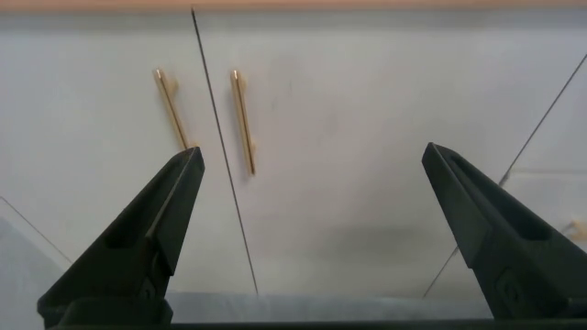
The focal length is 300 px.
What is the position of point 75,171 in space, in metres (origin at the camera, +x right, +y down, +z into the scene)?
(-0.334, 0.003, 0.456)

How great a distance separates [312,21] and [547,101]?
291 mm

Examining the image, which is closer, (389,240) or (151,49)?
(151,49)

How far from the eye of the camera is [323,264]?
25.35 inches

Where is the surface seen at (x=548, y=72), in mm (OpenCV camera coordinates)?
(275, -105, 320)

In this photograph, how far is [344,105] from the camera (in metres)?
0.352

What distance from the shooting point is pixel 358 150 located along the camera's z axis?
40.4 centimetres

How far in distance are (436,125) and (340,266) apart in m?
0.391

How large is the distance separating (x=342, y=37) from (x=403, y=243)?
41.7 cm

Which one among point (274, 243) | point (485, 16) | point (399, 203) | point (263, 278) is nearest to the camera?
point (485, 16)

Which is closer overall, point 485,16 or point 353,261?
point 485,16

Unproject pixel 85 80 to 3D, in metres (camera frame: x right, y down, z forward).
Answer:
(-0.236, -0.102, 0.337)

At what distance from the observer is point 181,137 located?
1.220ft

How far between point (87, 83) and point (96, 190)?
0.217 meters

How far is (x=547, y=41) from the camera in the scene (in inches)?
11.61

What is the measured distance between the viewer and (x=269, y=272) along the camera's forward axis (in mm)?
685

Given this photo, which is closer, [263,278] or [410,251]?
[410,251]

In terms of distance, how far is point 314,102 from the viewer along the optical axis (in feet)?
1.147

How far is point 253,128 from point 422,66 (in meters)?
0.206

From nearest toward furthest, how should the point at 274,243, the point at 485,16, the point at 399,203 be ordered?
the point at 485,16, the point at 399,203, the point at 274,243

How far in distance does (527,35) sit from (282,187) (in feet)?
1.115

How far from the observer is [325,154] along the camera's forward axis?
0.410m

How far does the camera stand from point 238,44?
0.301m
